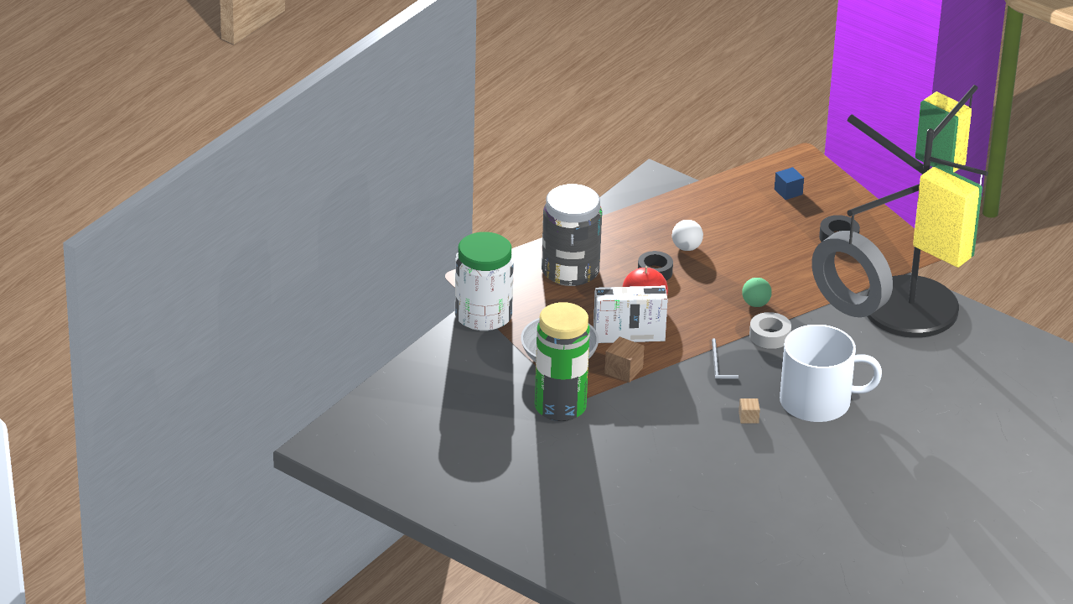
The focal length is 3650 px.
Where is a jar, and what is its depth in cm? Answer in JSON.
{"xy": [484, 281], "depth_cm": 479.3}
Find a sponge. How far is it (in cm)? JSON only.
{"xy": [947, 216], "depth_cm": 473.3}
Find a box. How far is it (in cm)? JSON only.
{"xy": [630, 314], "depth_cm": 480.9}
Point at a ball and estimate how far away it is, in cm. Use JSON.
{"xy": [757, 292], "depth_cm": 488.1}
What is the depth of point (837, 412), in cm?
471.6
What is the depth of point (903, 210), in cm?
627.1
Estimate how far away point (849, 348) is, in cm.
472.0
